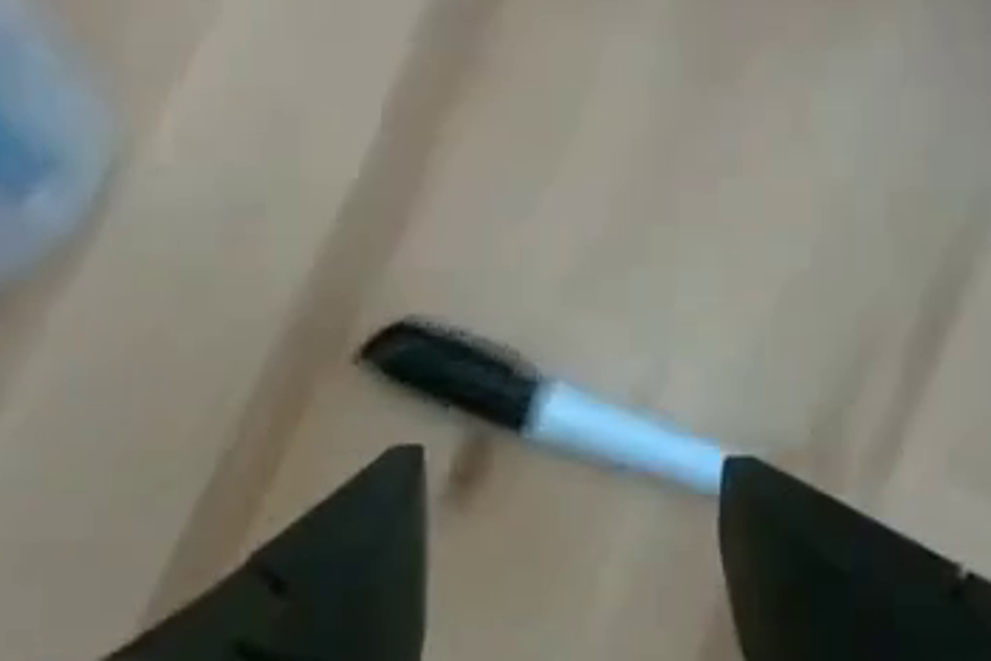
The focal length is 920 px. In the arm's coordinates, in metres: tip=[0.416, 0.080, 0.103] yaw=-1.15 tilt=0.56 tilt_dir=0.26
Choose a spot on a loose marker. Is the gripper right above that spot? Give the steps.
Loose marker: at (540, 405)
Where the gripper would land: (514, 504)
Gap right in the picture ≈ 0.005 m
Gap up in the picture ≈ 0.019 m
Picture right, in the arm's axes = (cos(yaw), sin(yaw)) = (cos(-1.15), sin(-1.15)) = (0.408, -0.913)
Picture up, in the arm's axes = (-sin(yaw), cos(yaw)) = (0.913, 0.408)
Move = gap right · picture right + gap up · picture up = 0.005 · (0.408, -0.913) + 0.019 · (0.913, 0.408) = (0.019, 0.003) m
New position = tip + move = (0.416, 0.080) + (0.019, 0.003) = (0.435, 0.083) m
Distance to move = √(0.019² + 0.003²) = 0.019 m
Lined up (within 0.02 m)? 0.019 < 0.02, so yes
